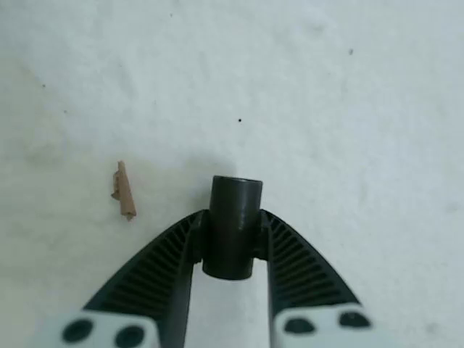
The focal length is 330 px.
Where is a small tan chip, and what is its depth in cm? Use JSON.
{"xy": [125, 191], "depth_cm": 12.5}
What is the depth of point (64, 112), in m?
0.121
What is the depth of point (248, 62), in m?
0.125
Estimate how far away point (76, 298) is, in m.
0.130
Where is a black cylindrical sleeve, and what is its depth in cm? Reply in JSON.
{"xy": [235, 196], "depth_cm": 11.3}
